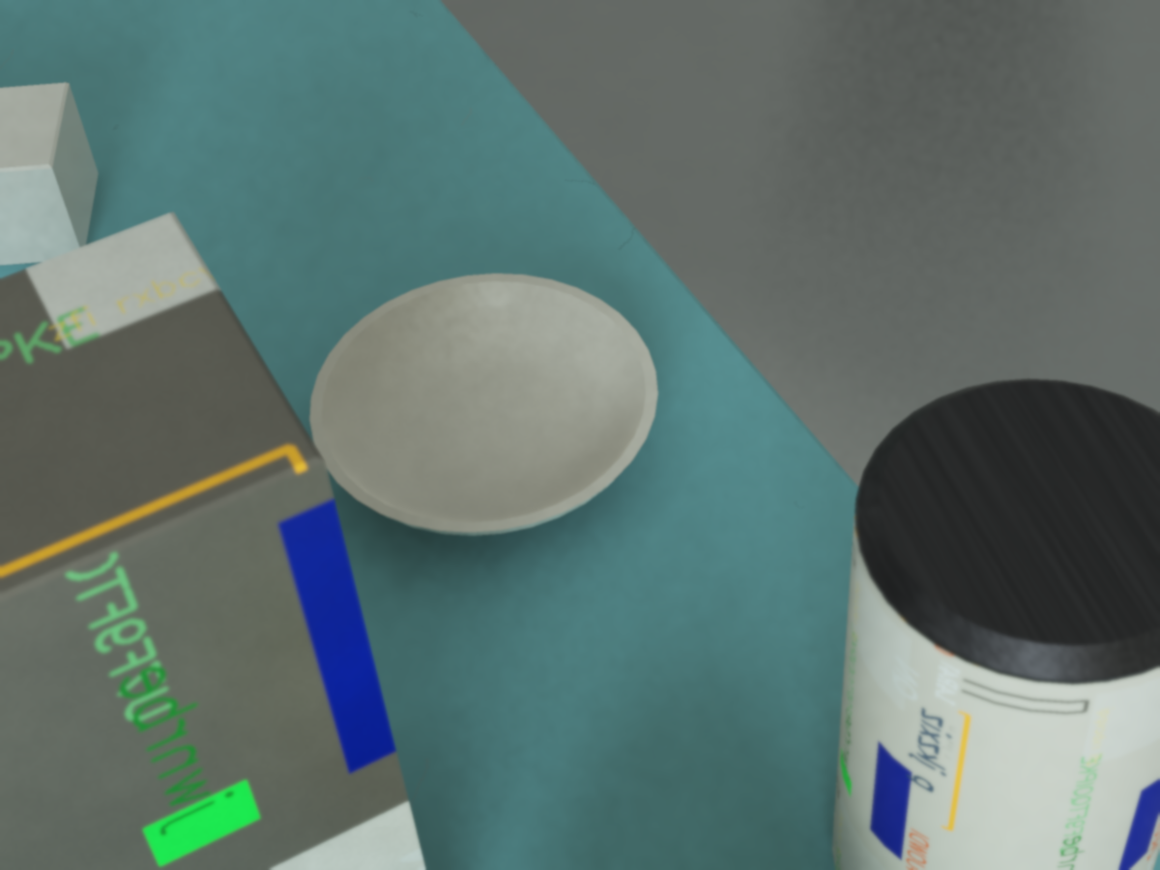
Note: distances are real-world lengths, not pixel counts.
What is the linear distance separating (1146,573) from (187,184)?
1.160ft

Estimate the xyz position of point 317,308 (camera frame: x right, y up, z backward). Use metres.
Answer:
(-0.073, 0.035, -0.550)

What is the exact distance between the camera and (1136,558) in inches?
12.80

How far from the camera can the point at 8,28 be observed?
646 millimetres

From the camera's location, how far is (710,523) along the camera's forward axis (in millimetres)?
491

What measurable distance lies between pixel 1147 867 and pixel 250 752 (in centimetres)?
17.8

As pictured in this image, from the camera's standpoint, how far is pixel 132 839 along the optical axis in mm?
328

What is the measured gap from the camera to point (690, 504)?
0.496 metres

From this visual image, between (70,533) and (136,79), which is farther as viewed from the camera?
(136,79)

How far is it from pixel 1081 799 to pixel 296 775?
0.136m

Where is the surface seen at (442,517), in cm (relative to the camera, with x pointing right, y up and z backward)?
(-3.4, -2.1, -48.8)

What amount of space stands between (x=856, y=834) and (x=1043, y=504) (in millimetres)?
92

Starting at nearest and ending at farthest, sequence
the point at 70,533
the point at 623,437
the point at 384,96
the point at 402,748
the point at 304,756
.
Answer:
the point at 70,533
the point at 304,756
the point at 402,748
the point at 623,437
the point at 384,96

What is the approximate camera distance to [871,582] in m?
0.332

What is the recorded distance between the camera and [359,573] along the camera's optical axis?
48.8 cm

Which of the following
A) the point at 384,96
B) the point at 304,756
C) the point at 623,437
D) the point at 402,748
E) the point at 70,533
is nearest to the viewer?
the point at 70,533

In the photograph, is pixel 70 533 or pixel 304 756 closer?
pixel 70 533

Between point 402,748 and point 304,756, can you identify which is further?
point 402,748

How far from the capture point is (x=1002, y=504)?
334mm

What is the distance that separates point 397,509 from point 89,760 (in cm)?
17.4

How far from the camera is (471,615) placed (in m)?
0.477

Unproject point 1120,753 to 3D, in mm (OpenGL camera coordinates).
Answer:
(92, -54, -334)

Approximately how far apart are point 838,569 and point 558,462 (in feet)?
0.252
